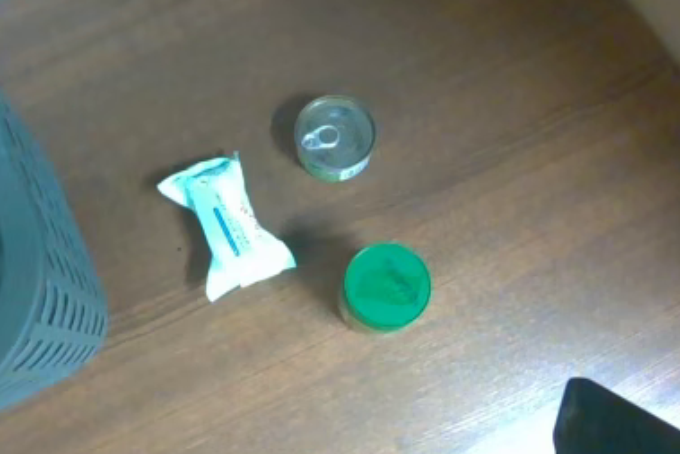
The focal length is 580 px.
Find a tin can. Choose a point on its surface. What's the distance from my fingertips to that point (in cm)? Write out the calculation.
Where the fingertips would meet: at (262, 410), depth ≈ 9.5 cm
Tin can: at (334, 133), depth ≈ 54.1 cm
Forward = object depth − fingertip depth = 54.1 − 9.5 = 44.6 cm
Right of the fingertips ≈ 6.6 cm
Down from the fingertips ≈ -9.3 cm
Total distance = √(forward² + right² + down²) = √(44.6² + 6.6² + (-9.3)²) = 46.0 cm
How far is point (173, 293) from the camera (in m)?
0.535
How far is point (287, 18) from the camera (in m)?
0.619
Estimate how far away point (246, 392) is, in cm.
50.5
